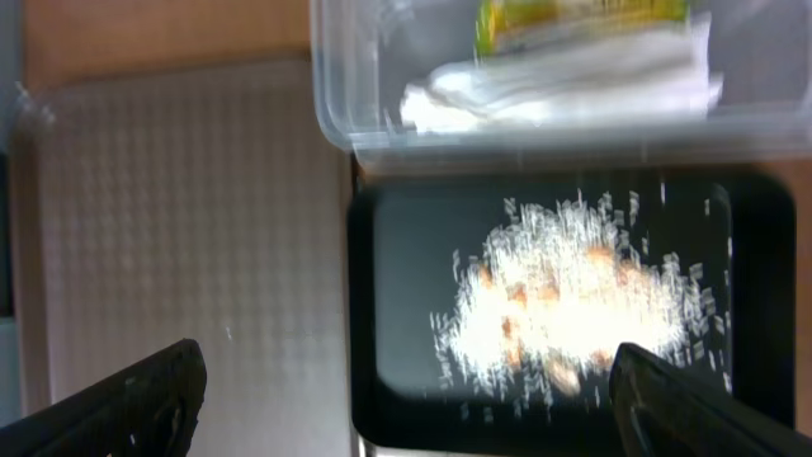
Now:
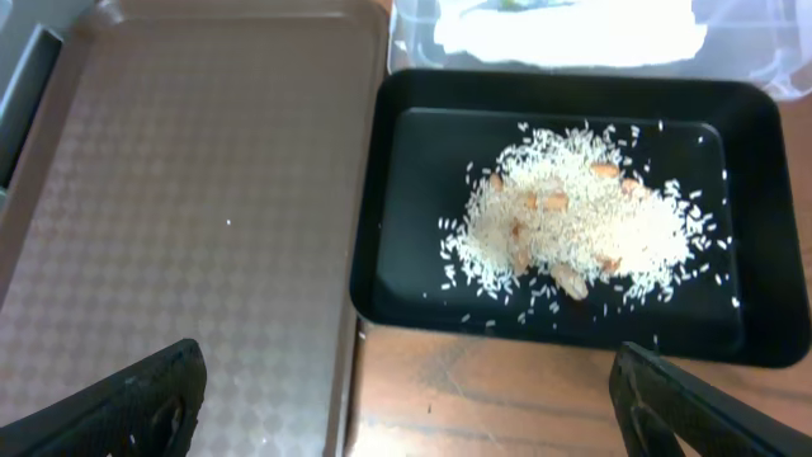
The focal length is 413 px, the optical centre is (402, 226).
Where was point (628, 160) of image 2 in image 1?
[624, 234]
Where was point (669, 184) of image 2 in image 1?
[667, 258]
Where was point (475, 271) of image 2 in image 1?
[470, 370]
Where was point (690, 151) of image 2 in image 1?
[694, 219]
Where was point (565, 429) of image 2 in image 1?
out of view
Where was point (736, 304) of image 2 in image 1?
[728, 384]
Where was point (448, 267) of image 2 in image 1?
[445, 367]
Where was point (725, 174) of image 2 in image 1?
[730, 243]
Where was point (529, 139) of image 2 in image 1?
[517, 216]
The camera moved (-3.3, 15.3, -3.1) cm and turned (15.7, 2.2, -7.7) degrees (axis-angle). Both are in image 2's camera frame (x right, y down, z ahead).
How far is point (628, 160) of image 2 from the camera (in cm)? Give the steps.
Match in image 1: (624, 234)
Lens distortion: small
Corrected for the turn = (624, 234) rotated by (-15.7, -2.2, 7.7) degrees = (604, 380)
Parallax in y = 380 − 160 = 220 px
Pixels from centre = 380 − 226 = 154 px
Depth = (focal length × move down − pixels from centre × move ahead) ÷ parallax = (413 × 15.3 − 154 × (-3.1)) ÷ 220 = (6318.9 − (-477.4)) ÷ 220 = 6796.3 ÷ 220 = 30.9 cm
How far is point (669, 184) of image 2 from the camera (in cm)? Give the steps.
Match in image 1: (667, 258)
Lens distortion: small
Corrected for the turn = (667, 258) rotated by (-15.7, -2.2, 7.7) degrees = (649, 412)
Parallax in y = 412 − 184 = 228 px
Pixels from centre = 412 − 226 = 186 px
Depth = (focal length × move down − pixels from centre × move ahead) ÷ parallax = (413 × 15.3 − 186 × (-3.1)) ÷ 228 = (6318.9 − (-576.6)) ÷ 228 = 6895.5 ÷ 228 = 30.2 cm
